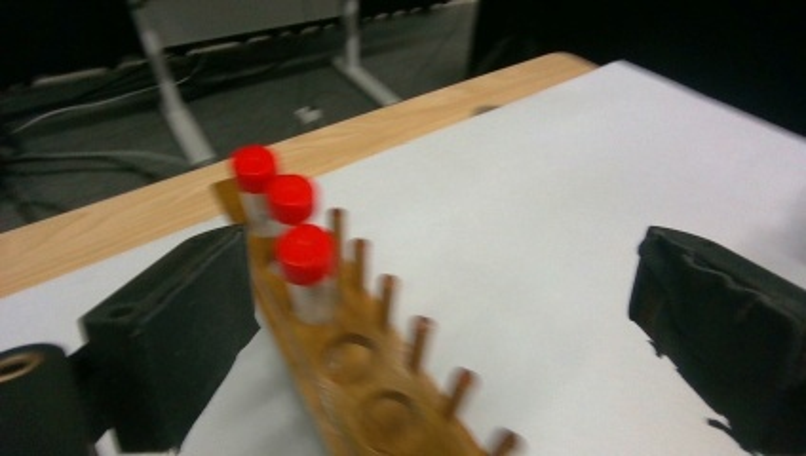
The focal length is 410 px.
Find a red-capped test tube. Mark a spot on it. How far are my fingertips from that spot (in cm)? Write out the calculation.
Where the fingertips would meet: at (438, 256), depth ≈ 11.4 cm
Red-capped test tube: at (307, 249), depth ≈ 14.6 cm
Forward = object depth - fingertip depth = 14.6 - 11.4 = 3.2 cm
Right of the fingertips ≈ -4.3 cm
Down from the fingertips ≈ 0.0 cm
Distance = sqrt(forward^2 + right^2 + down^2) = sqrt(3.2^2 + (-4.3)^2 + 0.0^2) = 5.4 cm
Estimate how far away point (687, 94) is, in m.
0.55
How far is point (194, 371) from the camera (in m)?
0.07
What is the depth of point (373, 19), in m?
2.30
